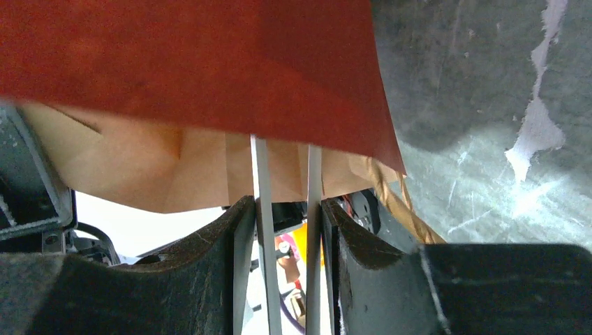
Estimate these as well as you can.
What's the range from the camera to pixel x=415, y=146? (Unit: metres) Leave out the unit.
0.202
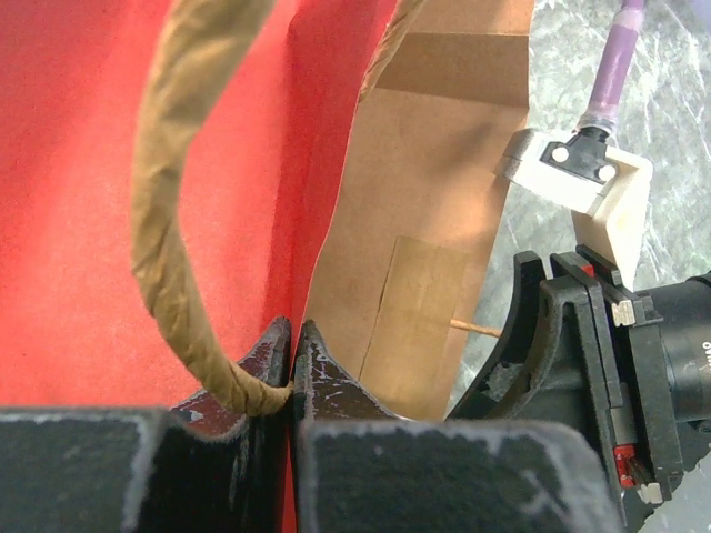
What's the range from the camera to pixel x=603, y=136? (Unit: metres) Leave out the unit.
0.187
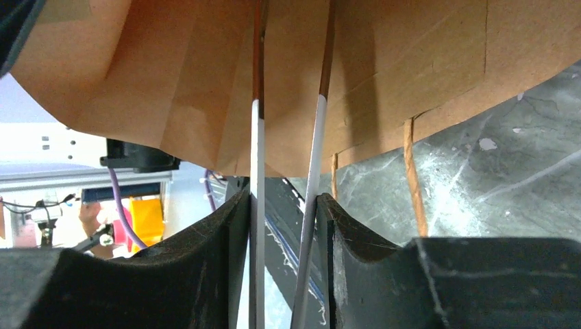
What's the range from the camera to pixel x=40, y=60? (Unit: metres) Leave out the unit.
0.153
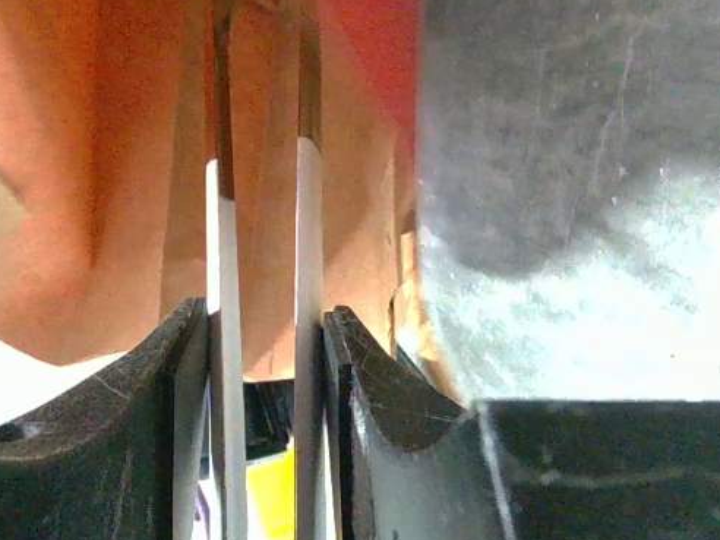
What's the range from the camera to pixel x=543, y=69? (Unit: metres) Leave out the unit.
0.193
